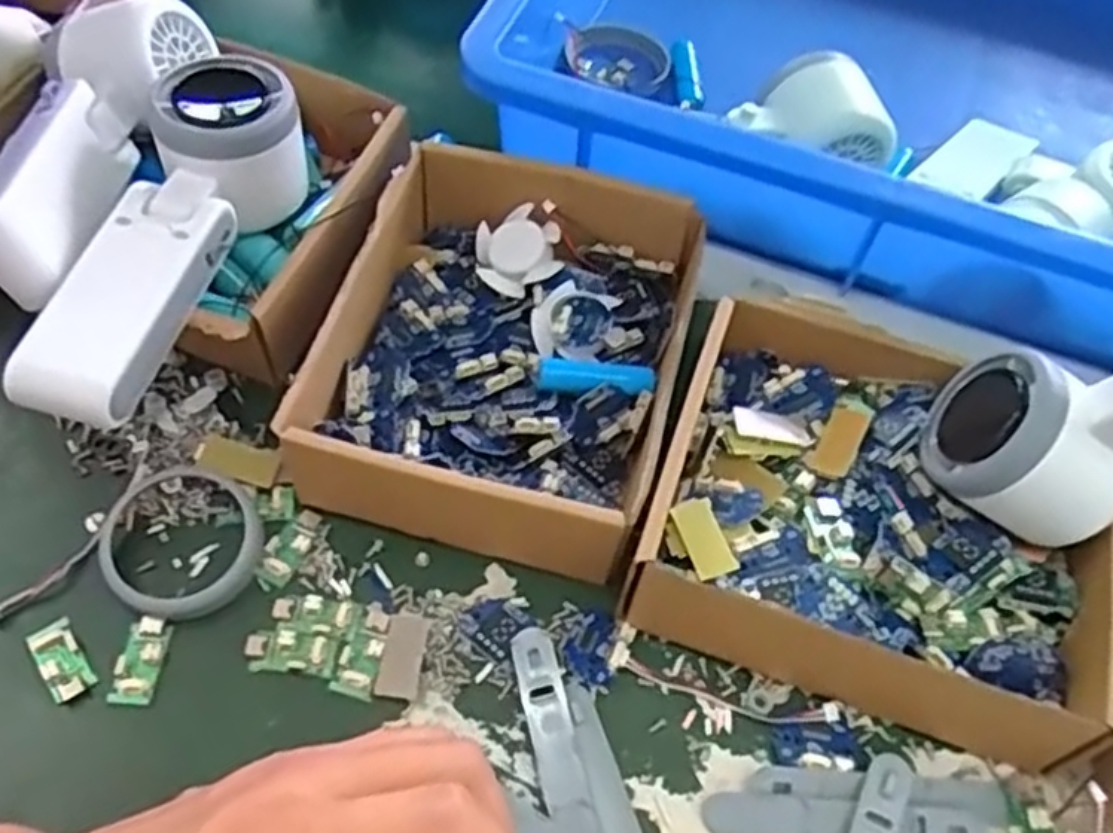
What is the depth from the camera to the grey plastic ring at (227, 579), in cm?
36.7
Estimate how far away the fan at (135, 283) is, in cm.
37.8
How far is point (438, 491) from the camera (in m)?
0.372
